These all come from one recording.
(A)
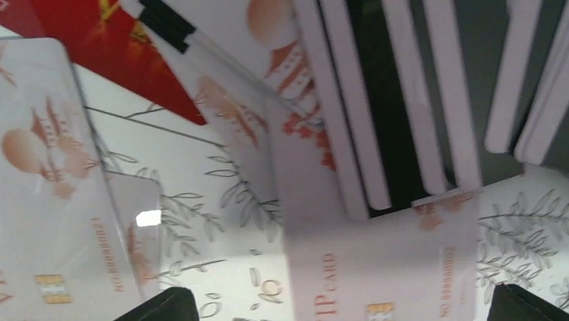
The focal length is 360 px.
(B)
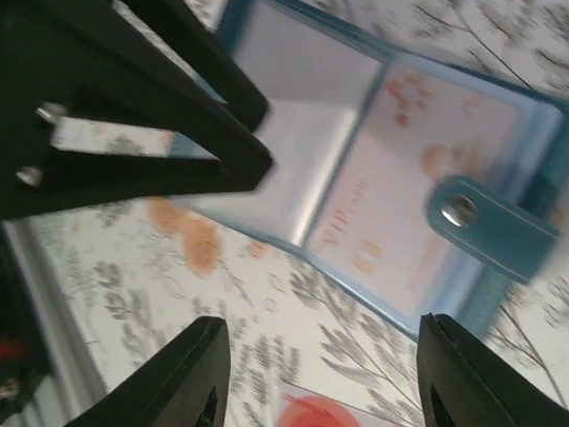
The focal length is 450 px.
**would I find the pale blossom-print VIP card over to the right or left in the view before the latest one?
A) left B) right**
A

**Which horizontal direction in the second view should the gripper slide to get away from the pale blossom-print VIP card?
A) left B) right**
A

